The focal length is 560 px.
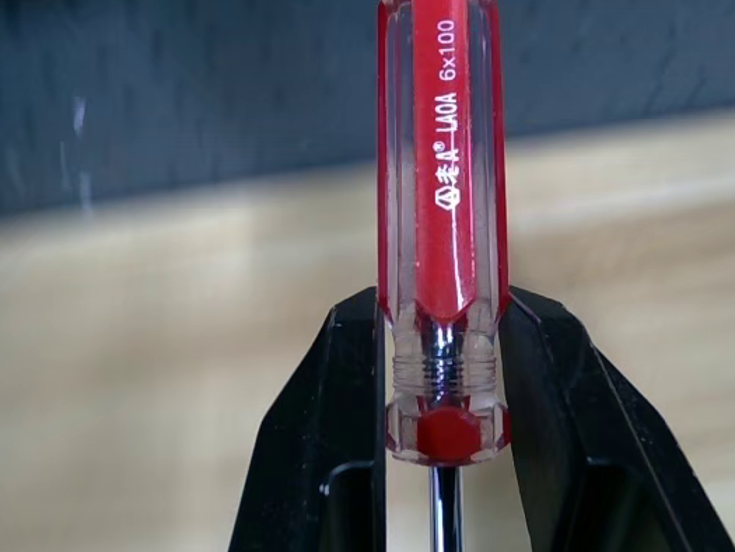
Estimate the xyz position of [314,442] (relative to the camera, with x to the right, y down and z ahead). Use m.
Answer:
(-0.006, 0.019, 0.064)

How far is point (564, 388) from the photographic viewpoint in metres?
0.069

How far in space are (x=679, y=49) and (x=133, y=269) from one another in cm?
29.7

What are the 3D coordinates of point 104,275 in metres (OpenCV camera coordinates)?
(-0.134, 0.000, 0.287)

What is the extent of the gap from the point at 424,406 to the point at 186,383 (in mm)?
178

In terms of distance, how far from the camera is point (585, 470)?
0.060 metres

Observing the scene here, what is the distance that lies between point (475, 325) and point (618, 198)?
202 millimetres

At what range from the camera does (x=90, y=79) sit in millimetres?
260

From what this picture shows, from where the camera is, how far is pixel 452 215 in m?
0.090

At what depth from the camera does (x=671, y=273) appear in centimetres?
22.9

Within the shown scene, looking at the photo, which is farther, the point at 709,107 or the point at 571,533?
the point at 709,107

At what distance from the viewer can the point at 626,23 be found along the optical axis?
0.830 feet

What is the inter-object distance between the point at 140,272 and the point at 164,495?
0.116 m

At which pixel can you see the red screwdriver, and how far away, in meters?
(441, 206), 0.090 meters

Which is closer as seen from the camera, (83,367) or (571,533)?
(571,533)

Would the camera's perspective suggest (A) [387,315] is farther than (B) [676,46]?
No

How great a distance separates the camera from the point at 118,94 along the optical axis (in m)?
0.268

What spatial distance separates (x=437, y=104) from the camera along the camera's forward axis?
0.305ft
